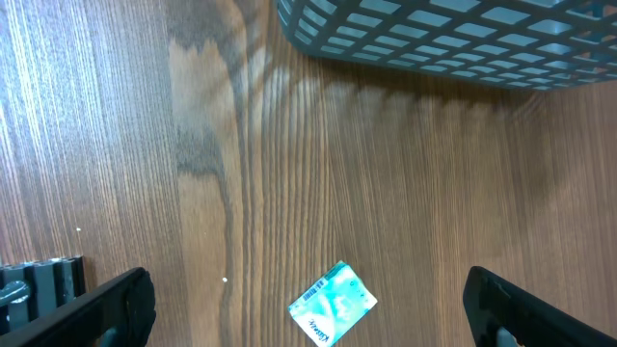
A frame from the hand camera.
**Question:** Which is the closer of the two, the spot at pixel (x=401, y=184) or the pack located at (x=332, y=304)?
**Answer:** the pack located at (x=332, y=304)

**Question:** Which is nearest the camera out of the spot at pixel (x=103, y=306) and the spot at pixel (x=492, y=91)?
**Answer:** the spot at pixel (x=103, y=306)

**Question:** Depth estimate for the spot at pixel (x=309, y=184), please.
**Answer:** 329 millimetres

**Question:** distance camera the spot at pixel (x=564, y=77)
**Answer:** 299 millimetres

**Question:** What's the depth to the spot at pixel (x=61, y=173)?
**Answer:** 270 millimetres

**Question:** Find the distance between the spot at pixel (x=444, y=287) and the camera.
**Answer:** 370 millimetres

